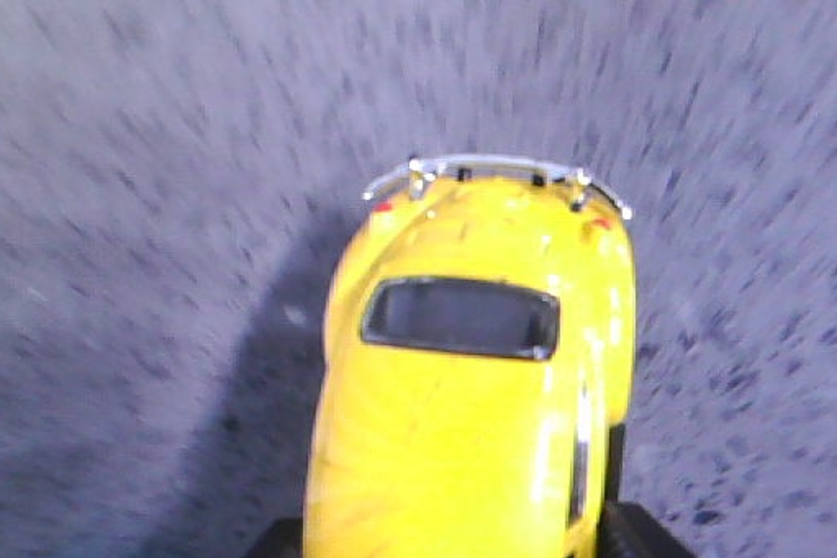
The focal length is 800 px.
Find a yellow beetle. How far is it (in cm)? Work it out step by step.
Location: (474, 400)
Edges: (310, 462), (609, 489)
Span in the image = √((609 − 310)² + (489 − 462)²) = 300 px
Physical span ≈ 4.1 cm
Distance from the camera = focal length × physical span / span in the image = 800 × 4.1 / 300 = 10.9 cm
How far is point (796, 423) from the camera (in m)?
0.146
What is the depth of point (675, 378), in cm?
14.9
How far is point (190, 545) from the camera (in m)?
0.169
